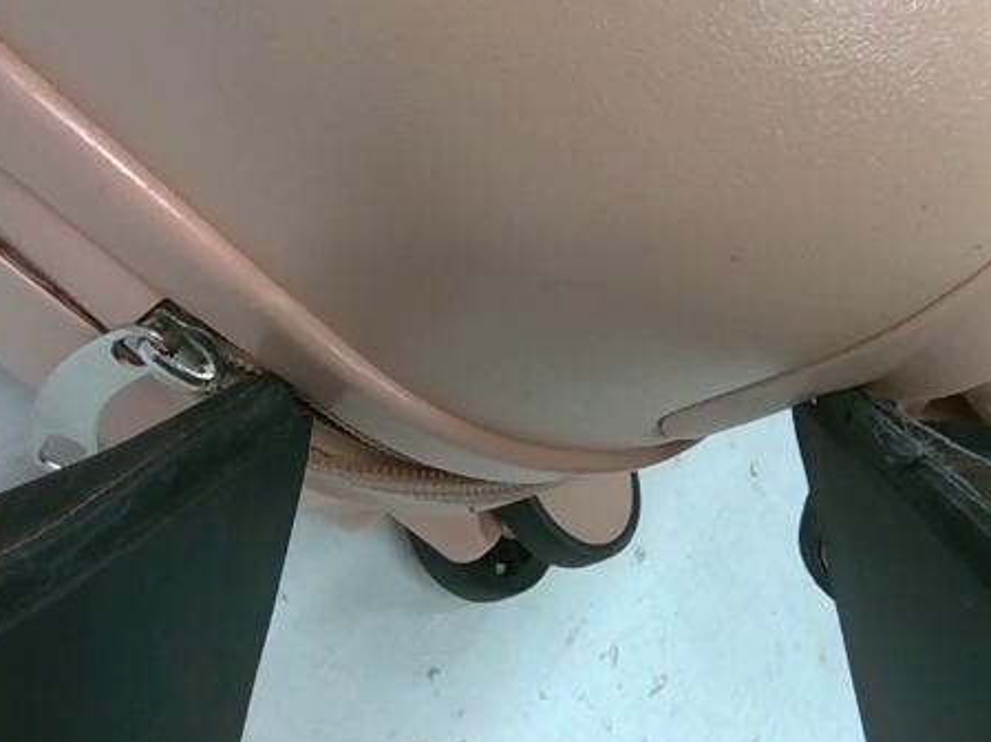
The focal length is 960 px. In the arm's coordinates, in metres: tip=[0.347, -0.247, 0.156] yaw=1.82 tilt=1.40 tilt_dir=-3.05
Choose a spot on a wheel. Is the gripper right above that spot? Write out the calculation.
Wheel: pixel (488, 579)
Spot straight below the gripper: (551, 396)
Gap right in the image ≈ 0.081 m (measured in the arm's xy plane; from this camera angle, the point appears left of the landing spot)
Gap up in the image ≈ -0.006 m
Image right, in the arm's axes = (cos(yaw), sin(yaw)) = (cos(1.82), sin(1.82)) = (-0.247, 0.969)
Image up, in the arm's axes = (-sin(yaw), cos(yaw)) = (-0.969, -0.247)
Move = gap right × image right + gap up × image up = 0.081 × (-0.247, 0.969) + (-0.006) × (-0.969, -0.247) = (-0.014, 0.080) m
Target = tip + move = (0.347, -0.247) + (-0.014, 0.080) = (0.333, -0.167) m
Distance to move = √((-0.014)² + 0.080²) = 0.081 m
Lined up (within 0.02 m)? 0.081 ≥ 0.02, so no
